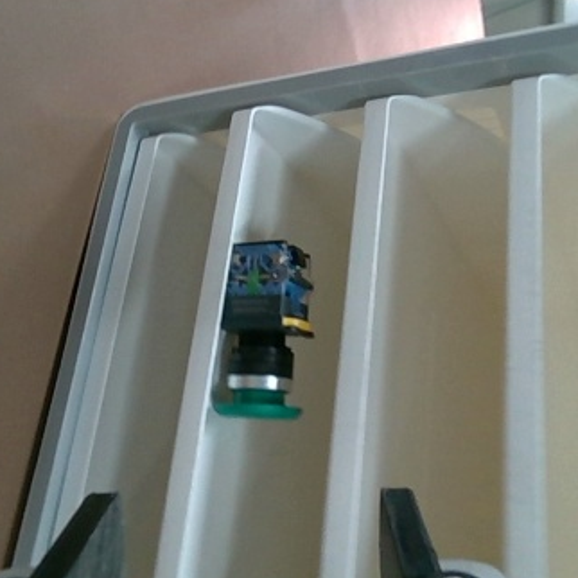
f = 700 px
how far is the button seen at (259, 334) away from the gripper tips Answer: Something like 14.6 cm.
